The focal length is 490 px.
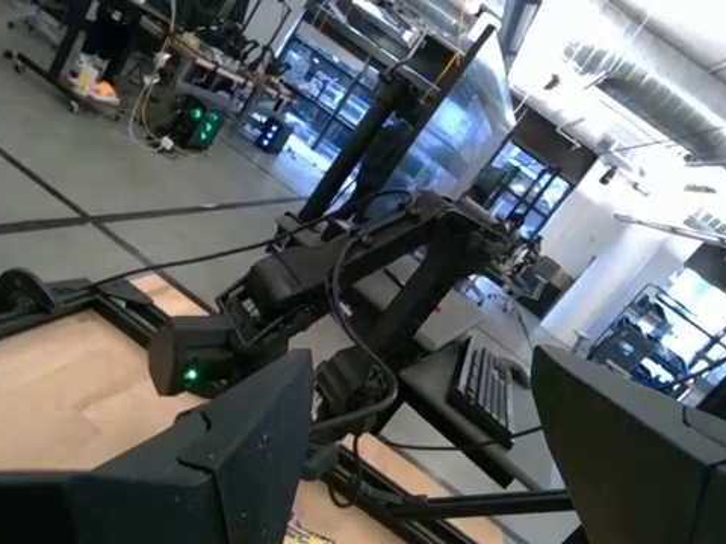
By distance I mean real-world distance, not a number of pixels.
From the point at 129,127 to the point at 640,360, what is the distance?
514.8 cm

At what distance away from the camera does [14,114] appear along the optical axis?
10.270 feet

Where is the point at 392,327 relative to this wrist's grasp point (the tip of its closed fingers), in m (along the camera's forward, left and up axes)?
(0.514, -0.025, -0.050)

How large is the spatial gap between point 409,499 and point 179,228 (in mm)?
2900

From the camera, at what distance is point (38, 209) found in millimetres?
2431

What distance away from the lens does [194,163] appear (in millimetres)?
4549

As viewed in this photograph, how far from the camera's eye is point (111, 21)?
3788 millimetres

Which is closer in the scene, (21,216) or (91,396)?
(91,396)

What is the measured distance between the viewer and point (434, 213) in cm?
51.9

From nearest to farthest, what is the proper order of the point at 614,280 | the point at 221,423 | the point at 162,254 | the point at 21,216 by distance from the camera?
the point at 221,423 → the point at 21,216 → the point at 162,254 → the point at 614,280

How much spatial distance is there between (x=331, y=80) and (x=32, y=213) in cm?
348.0

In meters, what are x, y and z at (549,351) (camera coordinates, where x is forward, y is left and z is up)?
(0.099, -0.038, -0.016)

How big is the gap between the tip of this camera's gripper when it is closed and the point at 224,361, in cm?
37.2

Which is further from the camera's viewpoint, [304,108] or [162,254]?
[304,108]

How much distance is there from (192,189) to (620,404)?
13.691 ft

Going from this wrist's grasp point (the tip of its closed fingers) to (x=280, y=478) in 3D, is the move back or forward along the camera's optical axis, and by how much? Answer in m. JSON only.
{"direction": "back", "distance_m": 0.026}

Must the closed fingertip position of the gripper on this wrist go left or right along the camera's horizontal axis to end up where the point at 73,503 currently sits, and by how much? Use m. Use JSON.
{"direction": "left", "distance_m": 0.034}

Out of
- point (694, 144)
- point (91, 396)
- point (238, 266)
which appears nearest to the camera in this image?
point (91, 396)

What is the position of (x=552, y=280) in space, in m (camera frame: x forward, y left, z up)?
(4.933, -1.931, -0.086)

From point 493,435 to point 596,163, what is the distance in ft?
14.968

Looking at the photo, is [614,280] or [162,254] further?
[614,280]

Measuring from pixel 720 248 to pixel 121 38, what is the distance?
216.78 inches

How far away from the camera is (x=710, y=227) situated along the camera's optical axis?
4.487 m

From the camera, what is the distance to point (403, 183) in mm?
1024

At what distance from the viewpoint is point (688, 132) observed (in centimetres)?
383.5

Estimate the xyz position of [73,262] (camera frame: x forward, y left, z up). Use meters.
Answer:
(2.243, 1.317, 0.044)

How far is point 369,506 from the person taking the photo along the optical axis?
0.656 metres
